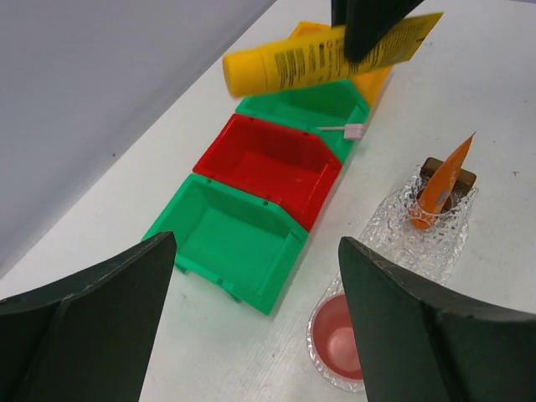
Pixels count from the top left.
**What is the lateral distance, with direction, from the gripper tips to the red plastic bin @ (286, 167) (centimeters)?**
right 3.2 cm

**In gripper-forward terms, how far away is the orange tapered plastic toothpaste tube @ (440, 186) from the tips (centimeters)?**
15.3 cm

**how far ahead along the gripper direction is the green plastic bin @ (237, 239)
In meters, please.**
0.185 m

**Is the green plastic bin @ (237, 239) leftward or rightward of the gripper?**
left

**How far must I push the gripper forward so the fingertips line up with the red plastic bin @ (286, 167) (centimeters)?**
30.3 cm

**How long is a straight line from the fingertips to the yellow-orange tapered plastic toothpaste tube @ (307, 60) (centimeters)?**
12.8 cm

